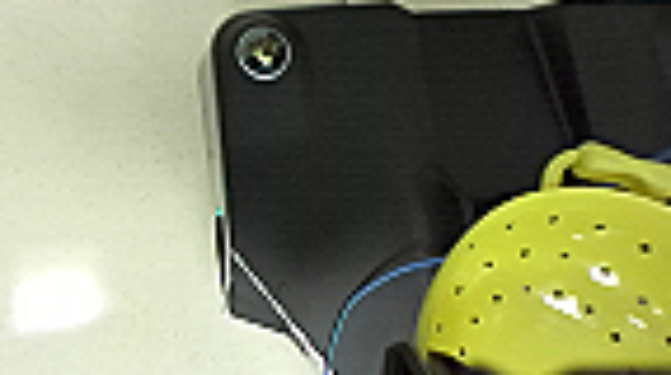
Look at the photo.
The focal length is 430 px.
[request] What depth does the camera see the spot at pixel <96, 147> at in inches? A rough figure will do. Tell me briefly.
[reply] 27 inches or so.
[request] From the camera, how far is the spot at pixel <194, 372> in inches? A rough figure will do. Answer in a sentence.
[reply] The depth is 27 inches.
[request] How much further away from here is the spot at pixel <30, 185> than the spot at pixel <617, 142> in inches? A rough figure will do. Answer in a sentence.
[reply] The spot at pixel <30, 185> is 6 inches farther back.
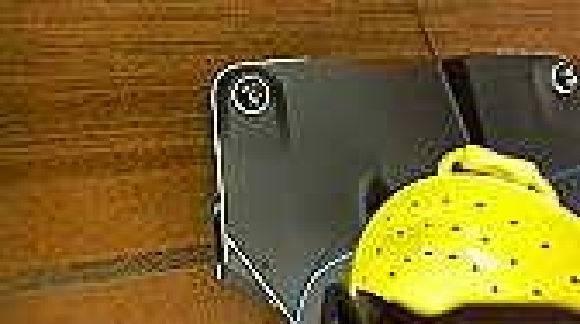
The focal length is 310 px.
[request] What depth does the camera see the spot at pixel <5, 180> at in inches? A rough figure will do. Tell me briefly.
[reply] 25 inches or so.
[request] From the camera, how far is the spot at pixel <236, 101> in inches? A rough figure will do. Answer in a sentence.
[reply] The depth is 17 inches.
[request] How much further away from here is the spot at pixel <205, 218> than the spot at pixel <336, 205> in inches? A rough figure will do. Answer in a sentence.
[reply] The spot at pixel <205, 218> is 11 inches farther back.
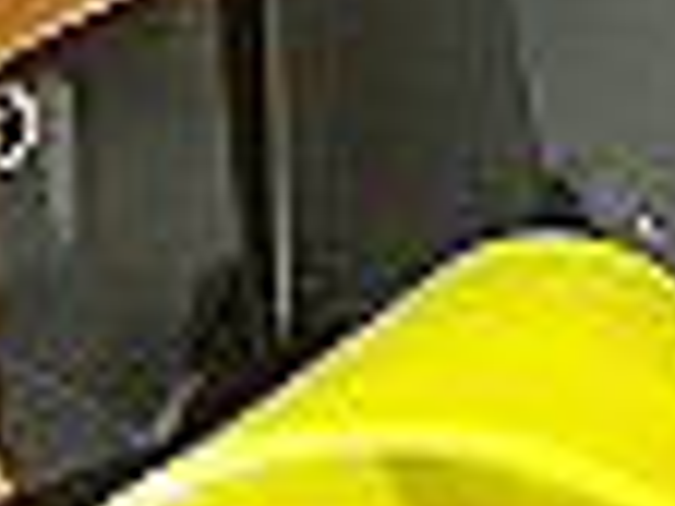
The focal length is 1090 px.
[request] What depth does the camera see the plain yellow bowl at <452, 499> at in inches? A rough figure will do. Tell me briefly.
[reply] 6 inches or so.
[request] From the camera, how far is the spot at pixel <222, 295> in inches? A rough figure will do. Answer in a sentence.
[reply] The depth is 25 inches.
